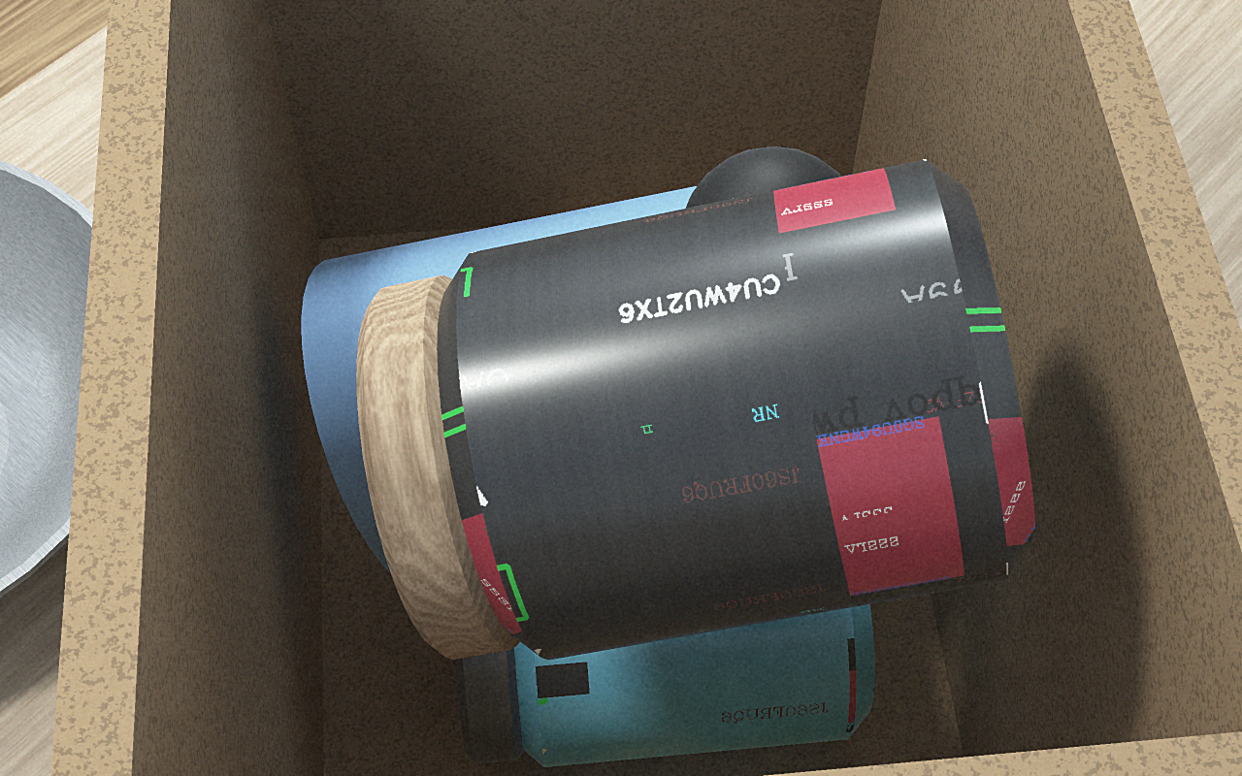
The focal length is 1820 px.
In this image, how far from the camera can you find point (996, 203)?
42.3 cm

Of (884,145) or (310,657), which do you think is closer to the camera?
(310,657)

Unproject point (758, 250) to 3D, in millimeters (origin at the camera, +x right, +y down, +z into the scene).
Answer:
(24, -24, 313)

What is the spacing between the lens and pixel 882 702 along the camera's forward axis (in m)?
0.511

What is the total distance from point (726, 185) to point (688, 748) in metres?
0.167

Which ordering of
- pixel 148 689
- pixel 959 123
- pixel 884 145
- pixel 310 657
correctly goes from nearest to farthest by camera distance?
pixel 148 689 < pixel 959 123 < pixel 310 657 < pixel 884 145

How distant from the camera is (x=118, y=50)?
35.1cm

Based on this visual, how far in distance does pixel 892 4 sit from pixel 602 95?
92 millimetres

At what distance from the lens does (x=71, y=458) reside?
0.543 m

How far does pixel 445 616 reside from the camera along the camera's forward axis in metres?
0.324

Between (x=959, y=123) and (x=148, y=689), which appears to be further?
(x=959, y=123)

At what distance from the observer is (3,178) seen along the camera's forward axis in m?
0.562

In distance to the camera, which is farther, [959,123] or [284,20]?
[284,20]

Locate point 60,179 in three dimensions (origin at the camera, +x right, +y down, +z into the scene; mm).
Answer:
(-190, -70, 615)

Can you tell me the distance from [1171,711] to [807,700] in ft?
0.470

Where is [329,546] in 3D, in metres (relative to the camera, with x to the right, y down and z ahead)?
(-0.086, 0.047, 0.537)

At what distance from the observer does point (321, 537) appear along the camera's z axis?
0.538 metres

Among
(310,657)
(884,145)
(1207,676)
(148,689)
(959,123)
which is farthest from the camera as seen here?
(884,145)

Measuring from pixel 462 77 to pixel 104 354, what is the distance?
246 millimetres

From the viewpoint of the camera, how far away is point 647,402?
305 mm

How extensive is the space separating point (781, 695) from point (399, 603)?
0.125 metres

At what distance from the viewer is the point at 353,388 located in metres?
0.418

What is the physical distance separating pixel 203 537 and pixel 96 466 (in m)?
0.049
